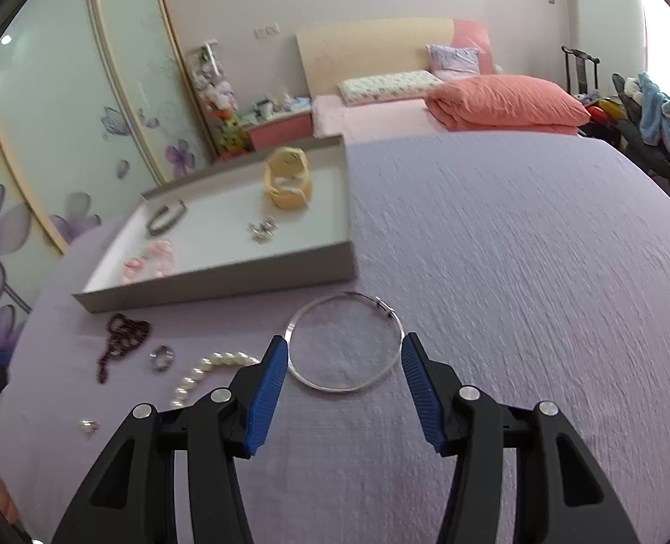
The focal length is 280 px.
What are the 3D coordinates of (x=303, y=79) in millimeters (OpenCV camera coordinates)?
(-253, -1443, 1723)

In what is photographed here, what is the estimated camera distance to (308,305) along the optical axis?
0.611ft

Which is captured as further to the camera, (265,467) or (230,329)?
(230,329)

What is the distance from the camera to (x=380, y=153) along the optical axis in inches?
12.75

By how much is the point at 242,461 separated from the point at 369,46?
222.7 cm

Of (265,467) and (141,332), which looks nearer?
(265,467)

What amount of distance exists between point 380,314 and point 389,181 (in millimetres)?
162

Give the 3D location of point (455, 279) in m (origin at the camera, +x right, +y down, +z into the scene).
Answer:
(0.081, 0.005, 0.176)

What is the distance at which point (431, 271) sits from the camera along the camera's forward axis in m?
0.186

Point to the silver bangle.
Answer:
[345, 338]

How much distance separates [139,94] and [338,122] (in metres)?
1.194

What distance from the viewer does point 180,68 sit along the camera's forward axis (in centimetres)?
143.8

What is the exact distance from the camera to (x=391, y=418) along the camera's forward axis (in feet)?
0.416

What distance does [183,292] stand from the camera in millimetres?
199

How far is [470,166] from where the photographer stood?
0.894 ft

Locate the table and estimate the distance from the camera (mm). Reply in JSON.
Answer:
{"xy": [503, 257], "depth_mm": 180}

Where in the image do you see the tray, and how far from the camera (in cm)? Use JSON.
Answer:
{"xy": [219, 288], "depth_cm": 19.5}

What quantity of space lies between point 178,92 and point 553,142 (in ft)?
7.134

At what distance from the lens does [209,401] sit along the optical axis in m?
0.071
